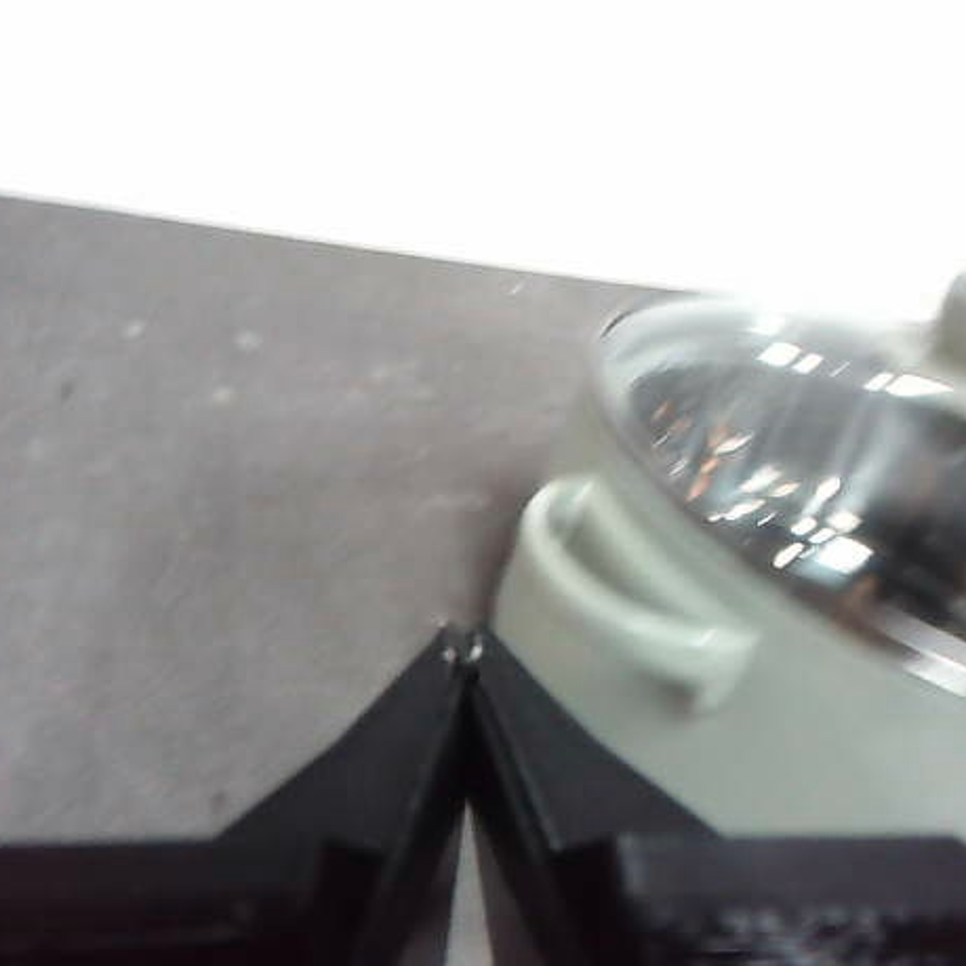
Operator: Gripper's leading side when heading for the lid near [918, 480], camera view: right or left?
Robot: right
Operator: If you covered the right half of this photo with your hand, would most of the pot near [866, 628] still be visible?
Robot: no
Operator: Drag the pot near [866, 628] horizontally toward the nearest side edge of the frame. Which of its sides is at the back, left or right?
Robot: left
